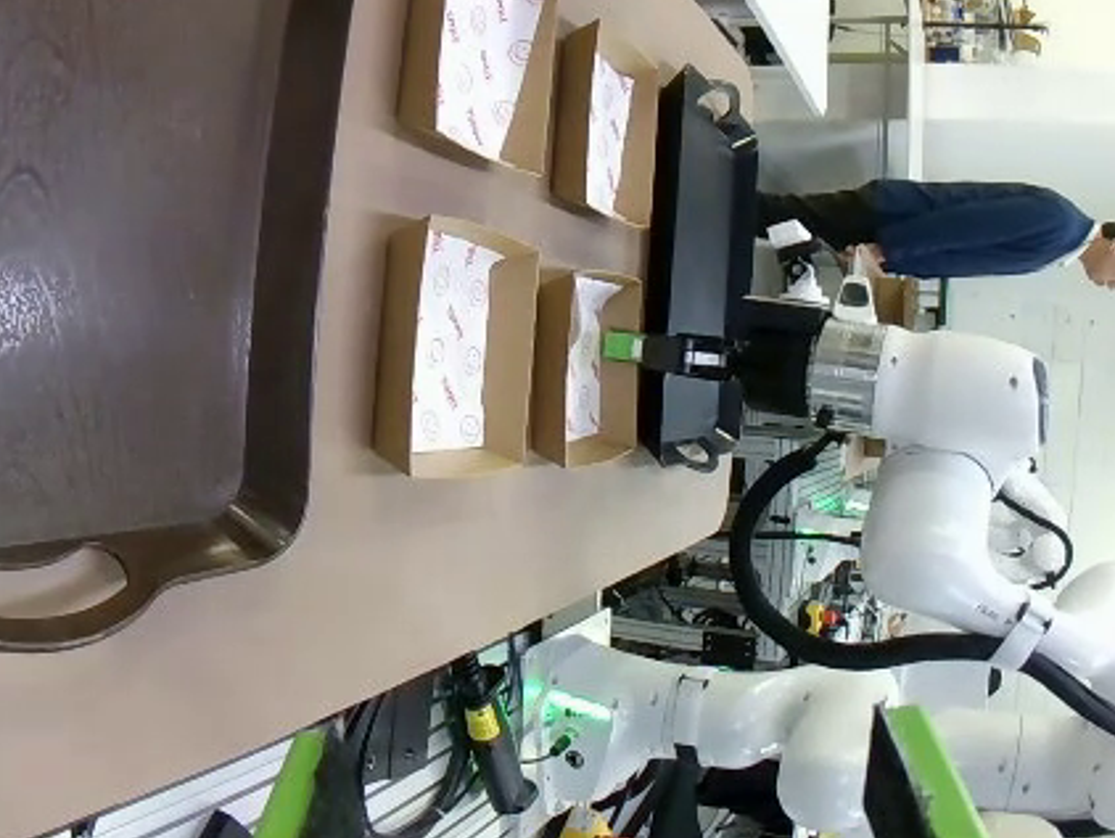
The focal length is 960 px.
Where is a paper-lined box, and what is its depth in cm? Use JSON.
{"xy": [458, 318], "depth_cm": 59.4}
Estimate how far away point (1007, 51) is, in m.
4.115
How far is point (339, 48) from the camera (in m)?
0.419
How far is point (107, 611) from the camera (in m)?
0.320
